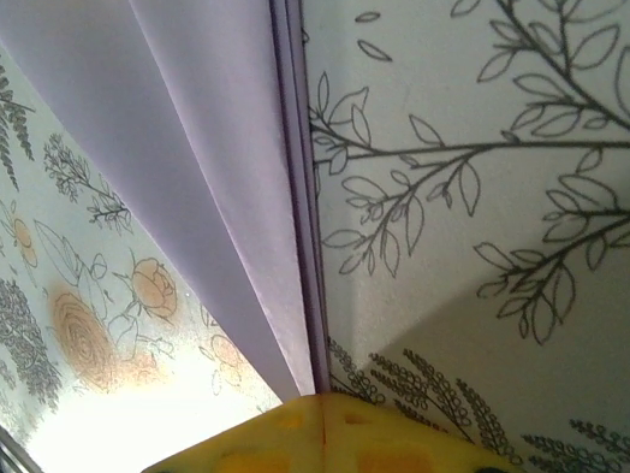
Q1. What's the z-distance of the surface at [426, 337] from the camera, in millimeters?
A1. Roughly 74 millimeters from the viewpoint.

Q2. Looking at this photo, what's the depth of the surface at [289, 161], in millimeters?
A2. The depth is 80 millimeters.

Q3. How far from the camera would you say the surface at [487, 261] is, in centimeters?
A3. 6.5 centimeters or so.

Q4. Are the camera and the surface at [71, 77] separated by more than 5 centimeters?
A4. yep

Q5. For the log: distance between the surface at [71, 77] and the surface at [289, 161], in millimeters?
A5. Best guess: 67 millimeters.

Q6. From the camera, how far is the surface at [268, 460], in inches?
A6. It's 2.8 inches away.

